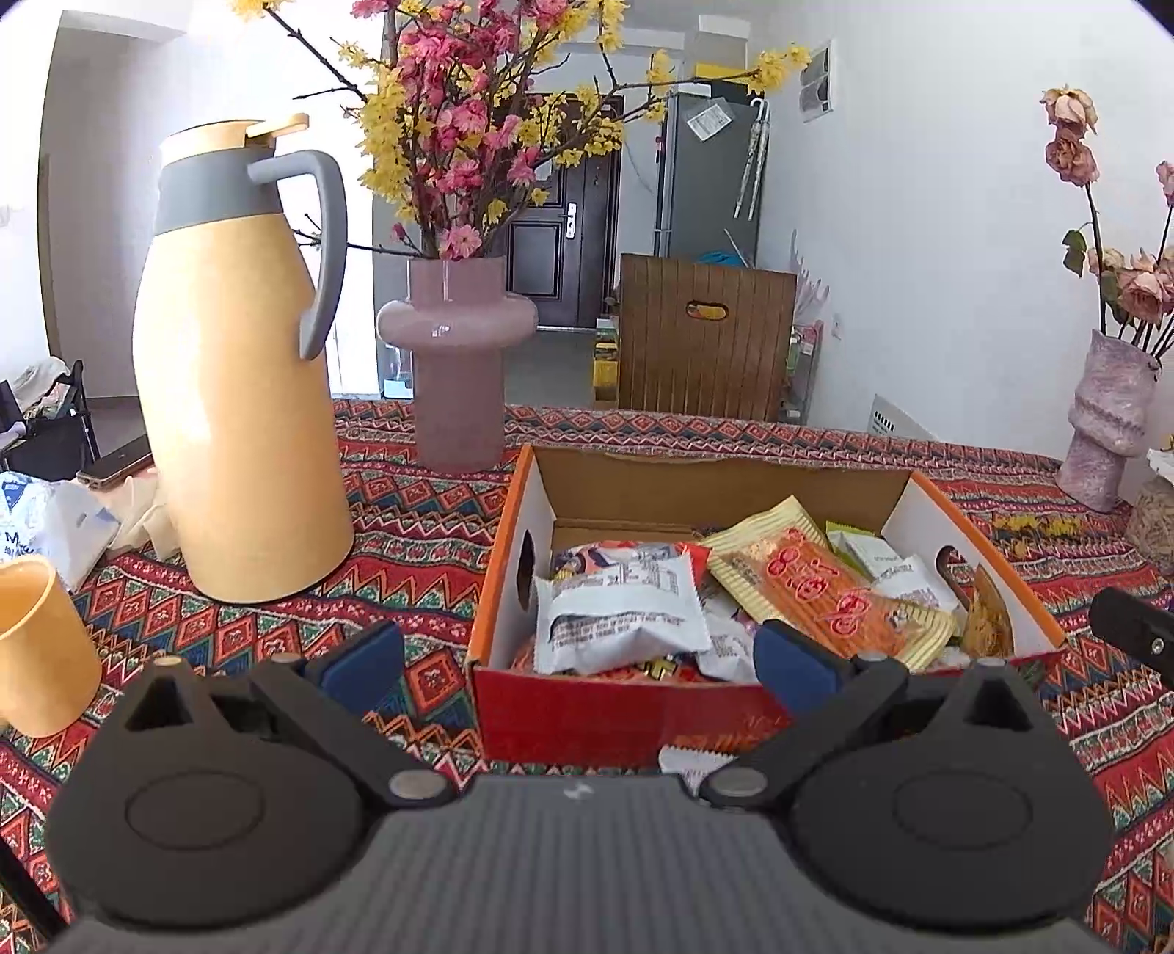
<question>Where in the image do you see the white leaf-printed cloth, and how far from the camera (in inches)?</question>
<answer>no white leaf-printed cloth visible</answer>
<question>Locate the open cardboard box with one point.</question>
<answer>(734, 478)</answer>
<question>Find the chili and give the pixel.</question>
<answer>no chili in view</answer>
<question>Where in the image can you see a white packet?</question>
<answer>(617, 610)</answer>
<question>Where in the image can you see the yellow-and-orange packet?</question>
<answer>(815, 580)</answer>
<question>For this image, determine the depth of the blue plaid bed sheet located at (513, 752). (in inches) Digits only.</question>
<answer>blue plaid bed sheet not visible</answer>
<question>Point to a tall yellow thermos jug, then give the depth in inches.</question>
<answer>(235, 390), 10.4 inches</answer>
